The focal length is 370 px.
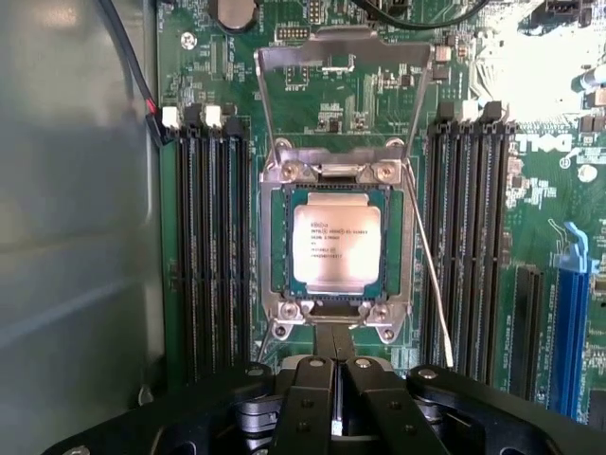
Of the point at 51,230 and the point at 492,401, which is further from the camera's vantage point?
the point at 51,230

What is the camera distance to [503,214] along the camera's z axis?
0.593ft

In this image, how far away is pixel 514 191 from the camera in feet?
0.60

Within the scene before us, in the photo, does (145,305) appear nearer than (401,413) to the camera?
No

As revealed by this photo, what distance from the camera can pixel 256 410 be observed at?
9.6 centimetres

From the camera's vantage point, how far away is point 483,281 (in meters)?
0.18

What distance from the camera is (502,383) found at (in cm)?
19.1

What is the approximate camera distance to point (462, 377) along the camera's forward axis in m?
0.10

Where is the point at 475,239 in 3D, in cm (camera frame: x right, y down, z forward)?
(8.5, 0.4, 18.2)

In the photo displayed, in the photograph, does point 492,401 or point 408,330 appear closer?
point 492,401

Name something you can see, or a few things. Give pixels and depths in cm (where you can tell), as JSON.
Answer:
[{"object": "cpu", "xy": [339, 248], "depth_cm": 18.2}, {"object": "thin wire lever", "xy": [432, 274]}, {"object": "metal-framed socket", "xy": [275, 246], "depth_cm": 19.0}]

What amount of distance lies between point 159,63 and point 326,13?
0.283ft

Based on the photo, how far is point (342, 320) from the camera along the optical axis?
18.8cm

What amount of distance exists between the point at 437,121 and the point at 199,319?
6.04 inches

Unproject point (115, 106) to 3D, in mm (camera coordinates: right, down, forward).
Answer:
(-79, -53, 156)

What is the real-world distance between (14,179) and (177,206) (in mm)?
86

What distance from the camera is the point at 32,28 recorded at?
111 mm

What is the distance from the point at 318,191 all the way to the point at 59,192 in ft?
0.35
